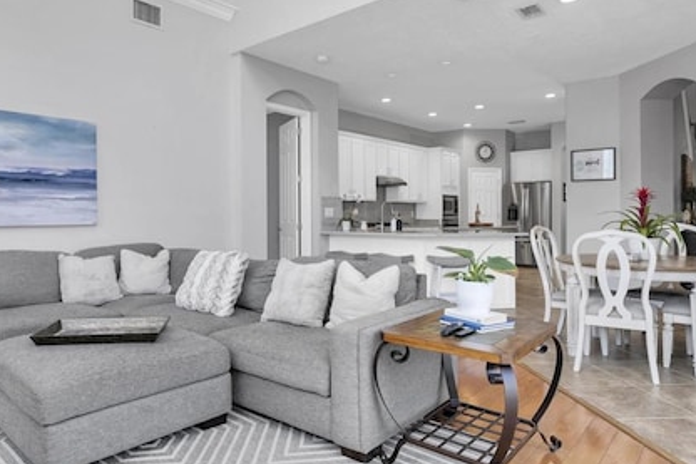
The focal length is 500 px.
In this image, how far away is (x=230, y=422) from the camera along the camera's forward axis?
8.77 ft

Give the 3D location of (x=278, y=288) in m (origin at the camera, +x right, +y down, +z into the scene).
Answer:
(-0.44, 0.35, 3.07)

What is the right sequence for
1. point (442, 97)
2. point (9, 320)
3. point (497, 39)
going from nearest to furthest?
point (9, 320) < point (497, 39) < point (442, 97)

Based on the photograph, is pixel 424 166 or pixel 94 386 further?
pixel 424 166

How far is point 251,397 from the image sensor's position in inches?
107

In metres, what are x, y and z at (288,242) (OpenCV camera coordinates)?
(-0.81, 0.13, 6.53)

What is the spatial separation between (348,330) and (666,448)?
1644mm

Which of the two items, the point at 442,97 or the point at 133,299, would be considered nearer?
the point at 133,299

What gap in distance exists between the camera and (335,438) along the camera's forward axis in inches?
93.2

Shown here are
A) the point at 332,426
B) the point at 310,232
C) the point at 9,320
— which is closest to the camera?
the point at 332,426

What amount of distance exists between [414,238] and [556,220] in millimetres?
5025

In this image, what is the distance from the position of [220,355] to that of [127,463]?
64 cm

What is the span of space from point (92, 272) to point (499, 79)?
5492mm

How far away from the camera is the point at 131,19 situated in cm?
442

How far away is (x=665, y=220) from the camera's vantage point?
4032 mm

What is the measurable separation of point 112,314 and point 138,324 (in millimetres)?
921

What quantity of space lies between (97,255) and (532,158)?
873 cm

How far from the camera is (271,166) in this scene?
7191 mm

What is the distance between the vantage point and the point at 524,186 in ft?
33.2

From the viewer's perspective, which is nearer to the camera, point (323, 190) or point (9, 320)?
point (9, 320)

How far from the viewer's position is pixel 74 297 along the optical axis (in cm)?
361

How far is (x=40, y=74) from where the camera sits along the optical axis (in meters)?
3.82

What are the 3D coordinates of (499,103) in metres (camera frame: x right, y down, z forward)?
(2.39, -2.07, 8.12)
